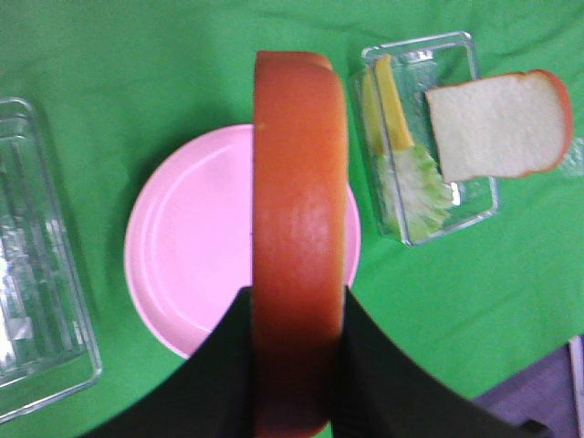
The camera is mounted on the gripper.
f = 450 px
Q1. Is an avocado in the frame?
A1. Nope

Q2. Give the pixel coordinates of the plate.
A2. (192, 245)

